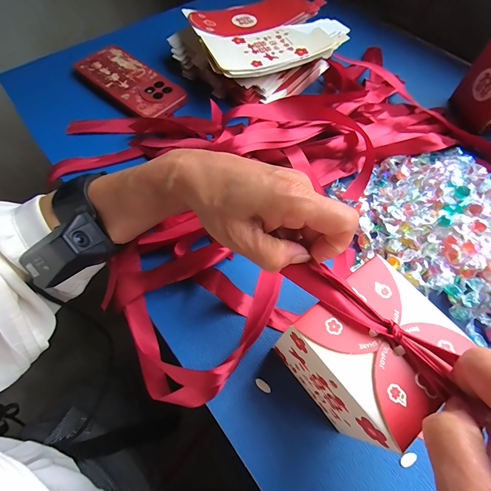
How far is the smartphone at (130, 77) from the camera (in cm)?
37.4
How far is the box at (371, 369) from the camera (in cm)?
18.6
